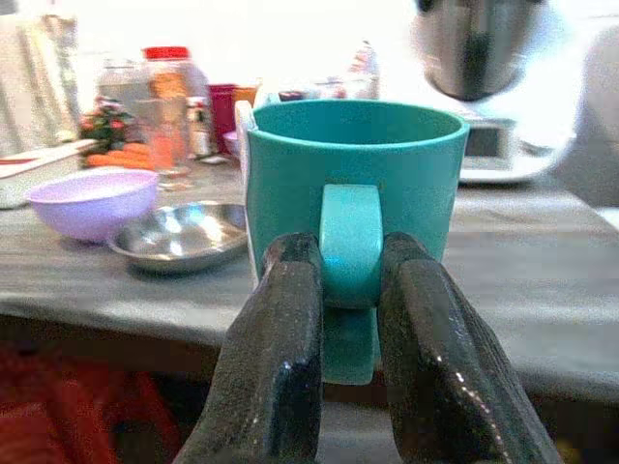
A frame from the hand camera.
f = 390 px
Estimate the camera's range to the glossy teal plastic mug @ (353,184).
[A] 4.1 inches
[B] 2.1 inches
A
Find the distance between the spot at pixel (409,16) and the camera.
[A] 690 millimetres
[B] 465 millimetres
A
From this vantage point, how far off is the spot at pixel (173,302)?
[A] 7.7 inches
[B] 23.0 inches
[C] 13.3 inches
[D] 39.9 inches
C
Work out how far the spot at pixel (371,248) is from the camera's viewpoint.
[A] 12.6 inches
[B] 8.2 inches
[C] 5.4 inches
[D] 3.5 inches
D
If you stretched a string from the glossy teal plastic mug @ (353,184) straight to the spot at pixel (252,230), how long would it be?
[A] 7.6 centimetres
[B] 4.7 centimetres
B
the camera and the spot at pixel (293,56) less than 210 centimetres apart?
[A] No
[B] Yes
B
